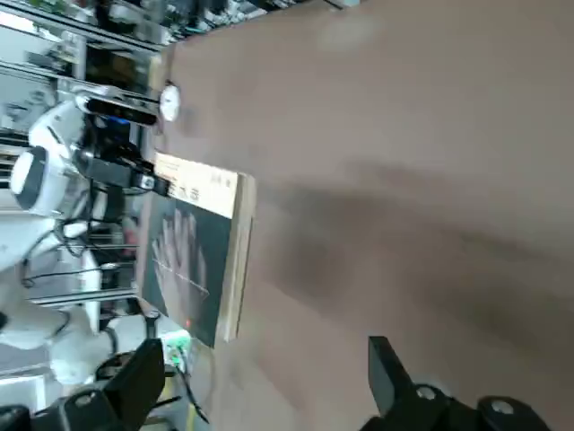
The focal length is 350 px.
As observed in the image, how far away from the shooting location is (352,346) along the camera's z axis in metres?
0.634

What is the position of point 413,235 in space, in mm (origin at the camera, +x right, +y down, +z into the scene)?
(195, 29, 541)

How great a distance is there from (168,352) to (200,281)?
2.874ft

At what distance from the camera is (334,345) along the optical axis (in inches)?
26.33

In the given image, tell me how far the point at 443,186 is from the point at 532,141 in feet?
0.396

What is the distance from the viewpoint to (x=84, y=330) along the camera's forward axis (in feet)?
3.346

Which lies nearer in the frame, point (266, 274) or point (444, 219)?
point (444, 219)

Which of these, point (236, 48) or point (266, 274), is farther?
point (236, 48)

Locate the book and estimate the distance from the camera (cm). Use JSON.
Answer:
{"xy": [192, 260], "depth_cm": 43.2}

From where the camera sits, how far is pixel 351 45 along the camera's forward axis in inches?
25.66

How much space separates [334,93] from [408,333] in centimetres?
46.0

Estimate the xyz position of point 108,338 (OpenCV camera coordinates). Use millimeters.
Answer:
(-553, 373, 1064)

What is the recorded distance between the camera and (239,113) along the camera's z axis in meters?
0.980

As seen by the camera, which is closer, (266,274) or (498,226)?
(498,226)

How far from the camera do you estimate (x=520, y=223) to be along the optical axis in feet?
1.389

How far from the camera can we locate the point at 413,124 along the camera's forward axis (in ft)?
1.790

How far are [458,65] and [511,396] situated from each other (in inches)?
17.42

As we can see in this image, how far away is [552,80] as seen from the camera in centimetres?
40.2
